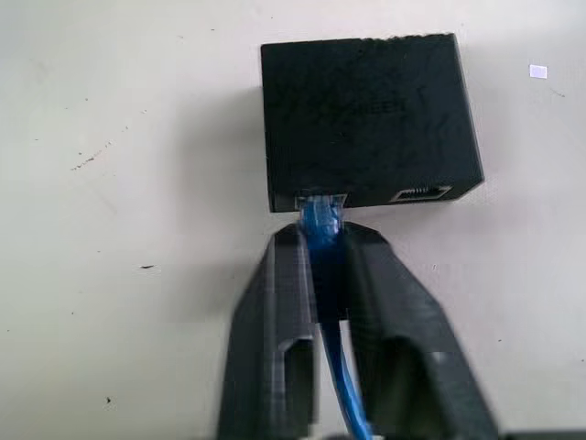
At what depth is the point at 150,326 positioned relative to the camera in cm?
10.1

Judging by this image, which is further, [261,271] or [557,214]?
[557,214]

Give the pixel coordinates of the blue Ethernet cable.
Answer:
(322, 225)

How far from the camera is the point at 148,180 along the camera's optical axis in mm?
112

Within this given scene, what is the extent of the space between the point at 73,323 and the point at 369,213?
9.1 cm

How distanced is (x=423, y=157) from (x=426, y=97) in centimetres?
1.6

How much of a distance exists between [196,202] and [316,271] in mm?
44

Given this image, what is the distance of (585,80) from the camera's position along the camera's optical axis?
0.115 m

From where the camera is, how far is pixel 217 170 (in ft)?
0.364

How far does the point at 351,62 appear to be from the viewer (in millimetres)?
95

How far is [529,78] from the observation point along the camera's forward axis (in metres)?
0.115

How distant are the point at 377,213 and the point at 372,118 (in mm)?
28

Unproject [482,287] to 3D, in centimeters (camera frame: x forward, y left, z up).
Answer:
(10.2, -5.5, -1.9)

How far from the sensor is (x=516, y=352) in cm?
9.8

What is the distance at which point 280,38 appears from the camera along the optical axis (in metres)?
0.121

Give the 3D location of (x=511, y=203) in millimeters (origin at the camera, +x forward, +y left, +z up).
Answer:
(107, -66, 5)
